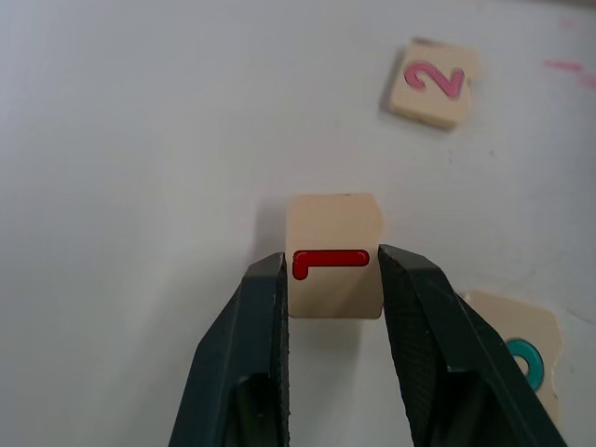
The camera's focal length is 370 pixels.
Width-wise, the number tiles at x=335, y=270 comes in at 1.0 inches.
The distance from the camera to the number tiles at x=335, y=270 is 3.9 inches.
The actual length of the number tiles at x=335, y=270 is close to 1.4 inches.
